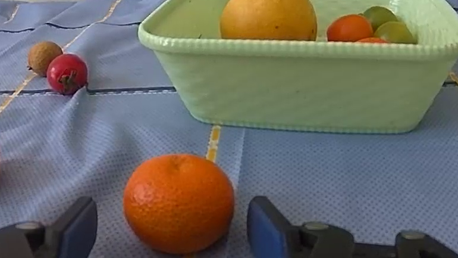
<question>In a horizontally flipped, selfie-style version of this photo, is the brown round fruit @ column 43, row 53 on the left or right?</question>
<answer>right</answer>
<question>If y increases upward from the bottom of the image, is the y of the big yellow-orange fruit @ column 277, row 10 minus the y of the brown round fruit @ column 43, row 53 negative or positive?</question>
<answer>positive</answer>
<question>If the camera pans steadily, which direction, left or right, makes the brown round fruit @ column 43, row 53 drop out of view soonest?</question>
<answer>right</answer>
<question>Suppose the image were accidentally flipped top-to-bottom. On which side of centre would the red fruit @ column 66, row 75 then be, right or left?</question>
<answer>left</answer>
